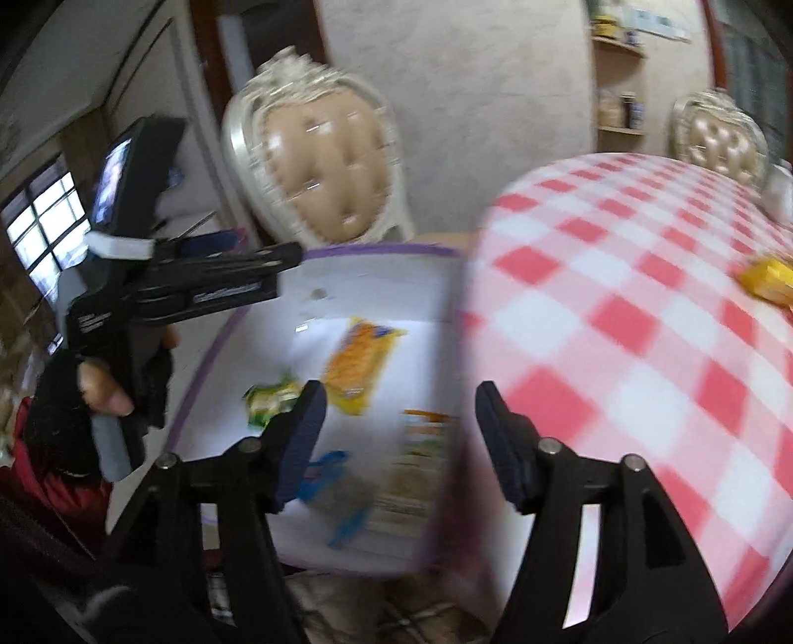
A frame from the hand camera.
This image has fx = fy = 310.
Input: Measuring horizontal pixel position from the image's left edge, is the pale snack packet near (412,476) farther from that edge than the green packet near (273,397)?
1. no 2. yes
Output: 2. yes
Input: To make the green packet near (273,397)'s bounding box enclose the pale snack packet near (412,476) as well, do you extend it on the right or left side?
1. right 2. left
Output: 1. right
